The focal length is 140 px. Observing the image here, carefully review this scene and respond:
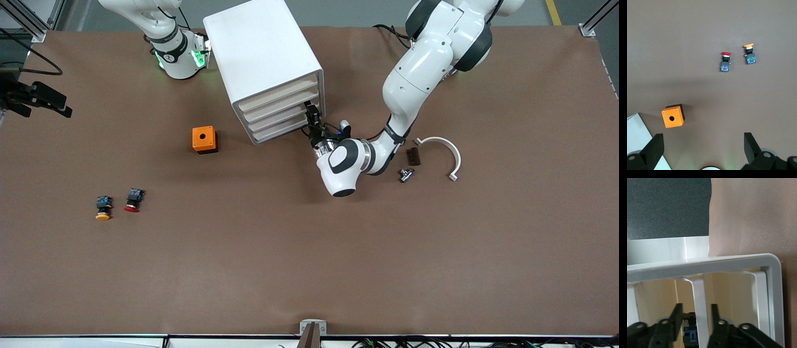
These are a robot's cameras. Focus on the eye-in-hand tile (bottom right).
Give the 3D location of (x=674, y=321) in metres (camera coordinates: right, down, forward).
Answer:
(-0.036, 0.055, 0.125)

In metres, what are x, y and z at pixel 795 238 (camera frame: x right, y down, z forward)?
(0.080, -0.024, 0.135)

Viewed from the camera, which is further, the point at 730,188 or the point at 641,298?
the point at 730,188

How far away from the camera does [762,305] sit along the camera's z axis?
0.151 m

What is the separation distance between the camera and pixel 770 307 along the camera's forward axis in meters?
0.149

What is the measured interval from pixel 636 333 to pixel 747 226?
0.211 m

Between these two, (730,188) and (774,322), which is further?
(730,188)

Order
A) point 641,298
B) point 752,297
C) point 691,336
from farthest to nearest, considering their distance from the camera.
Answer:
1. point 691,336
2. point 752,297
3. point 641,298

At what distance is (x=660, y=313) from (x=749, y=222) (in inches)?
7.93

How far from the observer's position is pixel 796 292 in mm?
139

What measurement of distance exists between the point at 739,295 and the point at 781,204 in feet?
0.427

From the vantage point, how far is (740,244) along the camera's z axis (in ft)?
0.876

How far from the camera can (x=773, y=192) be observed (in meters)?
0.162

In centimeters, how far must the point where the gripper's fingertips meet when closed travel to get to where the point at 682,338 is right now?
6.4

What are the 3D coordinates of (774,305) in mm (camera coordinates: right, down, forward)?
(66, 44, 146)

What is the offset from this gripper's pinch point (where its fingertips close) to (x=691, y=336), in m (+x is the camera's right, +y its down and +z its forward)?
(-0.010, 0.041, 0.029)

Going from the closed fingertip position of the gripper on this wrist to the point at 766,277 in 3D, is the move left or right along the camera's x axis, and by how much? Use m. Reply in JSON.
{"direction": "right", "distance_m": 0.078}

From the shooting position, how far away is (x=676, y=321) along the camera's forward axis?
133mm

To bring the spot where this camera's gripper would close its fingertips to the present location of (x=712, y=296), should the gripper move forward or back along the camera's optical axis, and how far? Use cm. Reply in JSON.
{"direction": "forward", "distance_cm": 6.5}

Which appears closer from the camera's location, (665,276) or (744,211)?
(665,276)

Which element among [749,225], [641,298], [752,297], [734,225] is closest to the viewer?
[641,298]

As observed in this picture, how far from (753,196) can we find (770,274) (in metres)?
0.126

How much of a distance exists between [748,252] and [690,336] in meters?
0.159

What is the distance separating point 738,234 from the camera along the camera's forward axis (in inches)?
10.69

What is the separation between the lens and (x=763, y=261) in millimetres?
142

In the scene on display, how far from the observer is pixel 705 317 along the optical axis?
0.138 meters

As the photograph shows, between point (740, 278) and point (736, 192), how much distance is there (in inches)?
6.83
